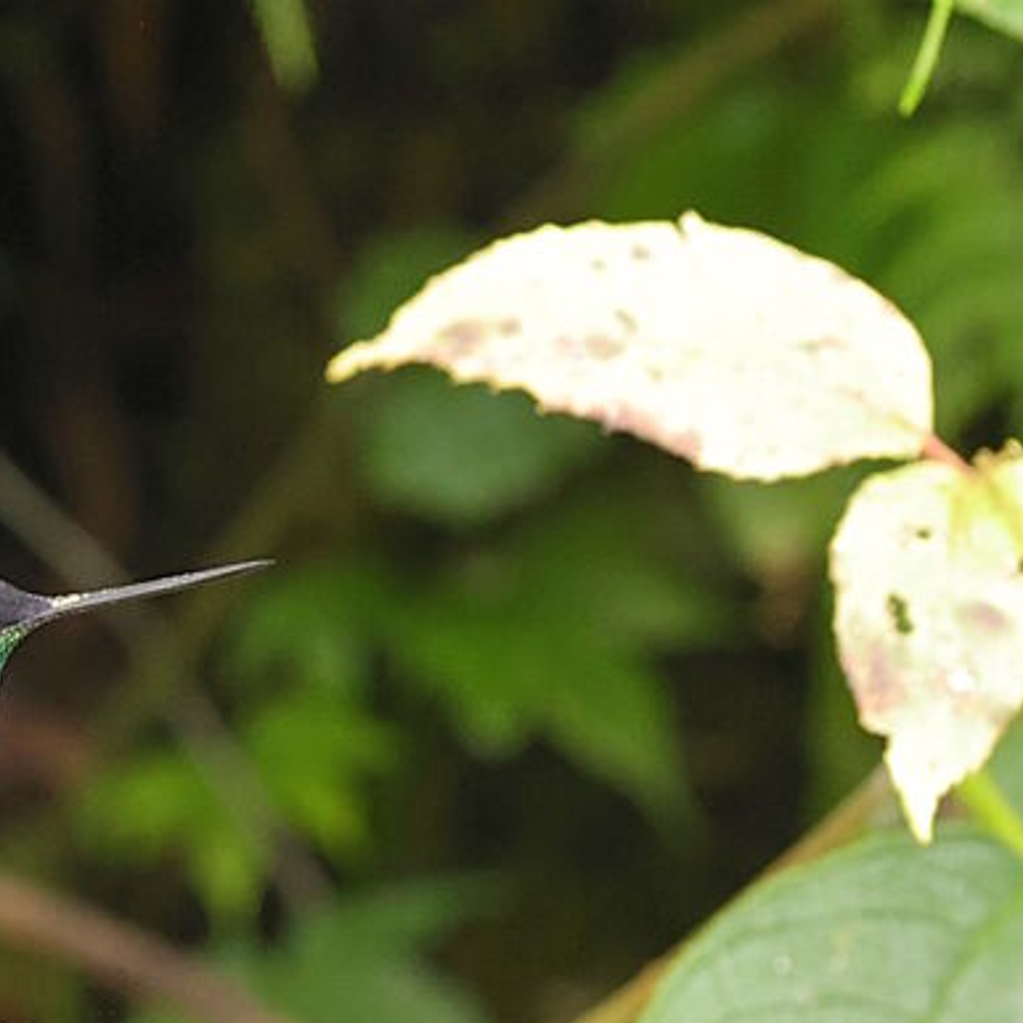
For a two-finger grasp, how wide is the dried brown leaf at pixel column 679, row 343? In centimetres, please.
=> Approximately 2.8 centimetres.
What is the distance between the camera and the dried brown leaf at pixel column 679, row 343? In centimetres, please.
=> Approximately 44.8 centimetres.
